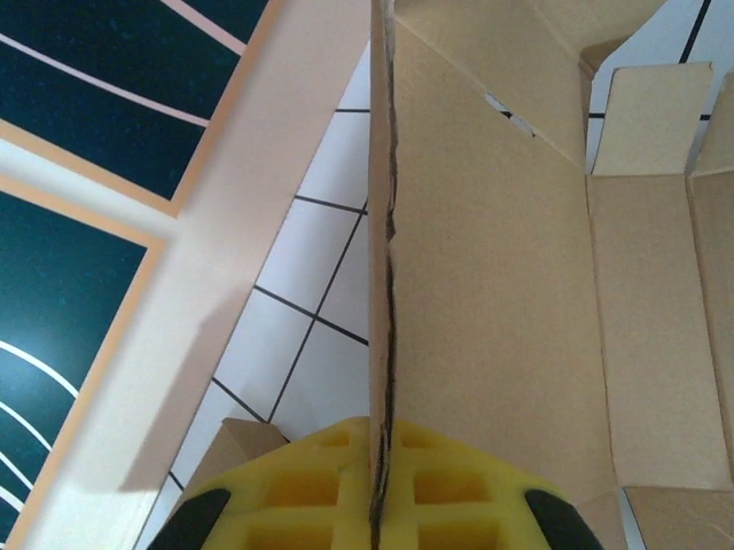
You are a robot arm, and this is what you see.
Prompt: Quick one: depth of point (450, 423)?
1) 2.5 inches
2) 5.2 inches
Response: 2

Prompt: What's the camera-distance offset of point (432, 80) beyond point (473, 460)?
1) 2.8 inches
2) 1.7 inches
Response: 1

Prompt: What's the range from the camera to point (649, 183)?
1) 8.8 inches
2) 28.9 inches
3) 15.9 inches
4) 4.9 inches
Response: 1

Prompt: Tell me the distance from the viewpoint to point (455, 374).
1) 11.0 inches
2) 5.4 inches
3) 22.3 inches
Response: 2

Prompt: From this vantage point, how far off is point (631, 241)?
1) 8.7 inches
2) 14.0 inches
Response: 1

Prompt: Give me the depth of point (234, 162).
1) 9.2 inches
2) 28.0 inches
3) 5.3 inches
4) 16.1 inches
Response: 4

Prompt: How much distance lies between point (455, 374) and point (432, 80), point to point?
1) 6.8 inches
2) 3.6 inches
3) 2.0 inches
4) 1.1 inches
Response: 2

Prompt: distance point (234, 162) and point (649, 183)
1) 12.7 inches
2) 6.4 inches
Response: 1

